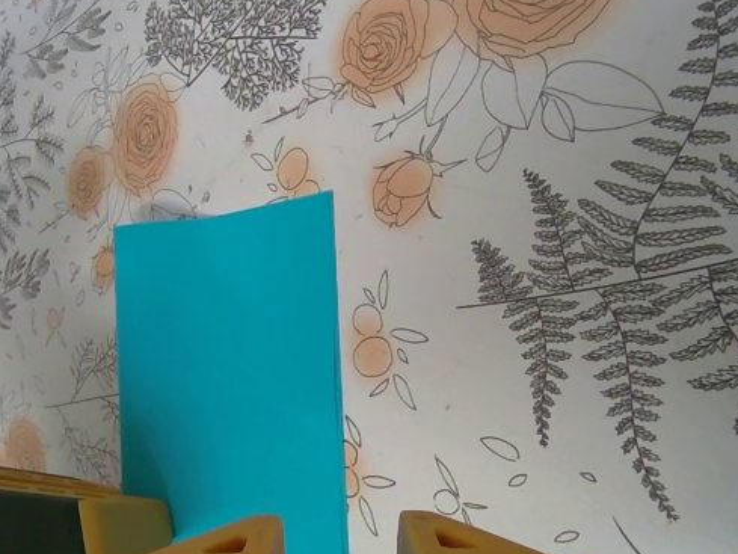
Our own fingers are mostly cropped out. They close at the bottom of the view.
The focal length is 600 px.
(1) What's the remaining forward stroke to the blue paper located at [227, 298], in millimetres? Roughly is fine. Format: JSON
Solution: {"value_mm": 109}
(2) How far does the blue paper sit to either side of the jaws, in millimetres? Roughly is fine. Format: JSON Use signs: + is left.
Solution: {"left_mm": 37}
